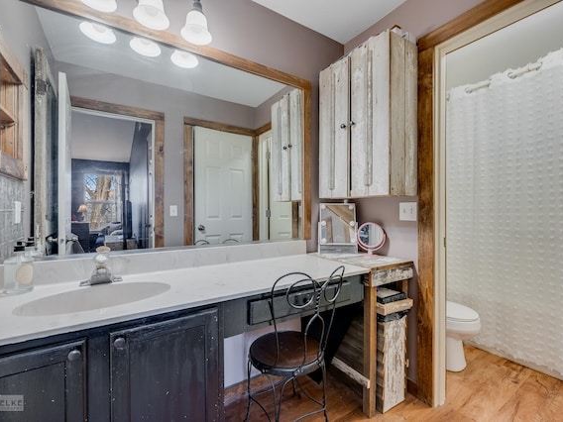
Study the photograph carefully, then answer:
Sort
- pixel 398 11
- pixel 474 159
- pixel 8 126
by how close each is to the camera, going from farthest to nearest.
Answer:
pixel 474 159 > pixel 398 11 > pixel 8 126

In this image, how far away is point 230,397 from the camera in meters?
1.69

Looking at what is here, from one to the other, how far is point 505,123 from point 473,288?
1338 mm

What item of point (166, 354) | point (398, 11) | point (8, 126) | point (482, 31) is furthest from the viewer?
point (398, 11)

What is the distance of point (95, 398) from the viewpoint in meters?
0.82

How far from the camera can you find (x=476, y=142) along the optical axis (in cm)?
227

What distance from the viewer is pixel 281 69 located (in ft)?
6.24

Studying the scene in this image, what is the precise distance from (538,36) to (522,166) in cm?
88

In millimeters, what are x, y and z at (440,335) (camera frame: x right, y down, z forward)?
(950, 743, 1637)

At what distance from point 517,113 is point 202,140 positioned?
7.42 feet

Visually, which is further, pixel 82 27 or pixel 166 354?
pixel 82 27

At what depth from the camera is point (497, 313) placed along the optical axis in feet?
7.04

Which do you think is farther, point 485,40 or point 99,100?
point 485,40

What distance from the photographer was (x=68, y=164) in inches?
50.9

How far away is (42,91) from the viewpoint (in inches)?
49.1

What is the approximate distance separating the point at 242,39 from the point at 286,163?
32.9 inches

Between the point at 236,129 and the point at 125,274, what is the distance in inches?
42.1

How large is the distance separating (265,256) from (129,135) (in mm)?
1057

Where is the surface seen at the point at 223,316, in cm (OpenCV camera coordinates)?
(-23, 41, 107)

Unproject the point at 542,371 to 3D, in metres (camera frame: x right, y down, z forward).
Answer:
(1.82, 1.13, 1.91)

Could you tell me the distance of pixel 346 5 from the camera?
1.76 meters

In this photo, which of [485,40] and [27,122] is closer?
[27,122]

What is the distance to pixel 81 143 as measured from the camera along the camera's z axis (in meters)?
1.32
